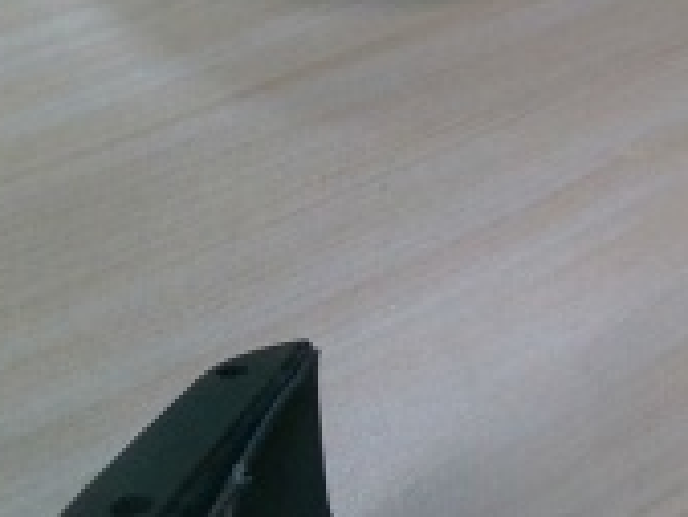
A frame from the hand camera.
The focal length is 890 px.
Q1. Camera-to-surface at (673, 75) range, in mm? Reply in plain English.
A1. Maybe 186 mm.

Q2. What is the direct line distance between the surface at (6, 46) and the surface at (673, 75), in mm? Reply in plain English.
A2. Close to 130 mm.

Q3. Which is closer to where the photo was taken from, the surface at (356, 478) or the surface at (620, 221)? Reply in plain English.
A3. That would be the surface at (356, 478).

Q4. I want to know how far the surface at (168, 10) is from the camera. Use mm. Reply in plain English.
A4. I'd estimate 186 mm.

Q5. Find the distance between the surface at (6, 46) and the camera. Use mm. Reply in plain English.
A5. 179 mm or so.

Q6. How far is the surface at (168, 10) located from the surface at (445, 453), in mm? Reply in plain English.
A6. Looks like 103 mm.

